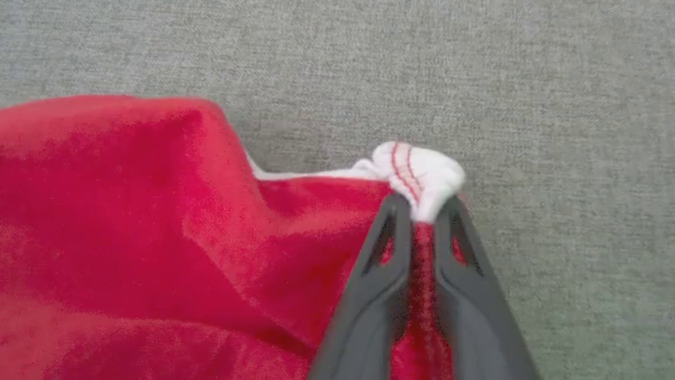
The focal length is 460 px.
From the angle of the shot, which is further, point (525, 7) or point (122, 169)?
point (525, 7)

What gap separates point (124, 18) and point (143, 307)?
0.102m

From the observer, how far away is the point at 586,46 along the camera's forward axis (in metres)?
0.133

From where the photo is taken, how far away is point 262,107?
0.143m

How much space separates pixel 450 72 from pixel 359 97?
0.096ft

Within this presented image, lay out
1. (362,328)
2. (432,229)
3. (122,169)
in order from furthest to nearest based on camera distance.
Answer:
(122,169) > (432,229) > (362,328)

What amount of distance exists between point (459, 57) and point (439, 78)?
1.0cm

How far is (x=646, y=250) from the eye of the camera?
10.9cm

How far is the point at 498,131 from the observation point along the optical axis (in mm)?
127

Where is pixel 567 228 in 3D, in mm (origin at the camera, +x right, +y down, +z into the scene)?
(62, 10, 115)

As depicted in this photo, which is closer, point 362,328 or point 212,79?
point 362,328

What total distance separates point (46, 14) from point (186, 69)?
0.059 meters

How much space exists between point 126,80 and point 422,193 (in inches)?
4.18

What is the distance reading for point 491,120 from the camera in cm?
12.9

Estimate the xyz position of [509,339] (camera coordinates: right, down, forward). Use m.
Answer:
(0.025, 0.022, 0.063)

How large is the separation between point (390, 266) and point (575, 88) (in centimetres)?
9.1

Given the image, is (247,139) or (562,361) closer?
(562,361)

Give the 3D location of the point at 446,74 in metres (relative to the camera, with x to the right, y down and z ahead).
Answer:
(0.034, -0.036, 0.137)

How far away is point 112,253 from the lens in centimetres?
12.0

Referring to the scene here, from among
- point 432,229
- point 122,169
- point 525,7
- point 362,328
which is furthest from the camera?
point 525,7

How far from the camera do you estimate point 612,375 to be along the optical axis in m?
0.102

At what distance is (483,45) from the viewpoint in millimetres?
139

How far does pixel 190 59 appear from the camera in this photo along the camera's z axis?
15.3 centimetres
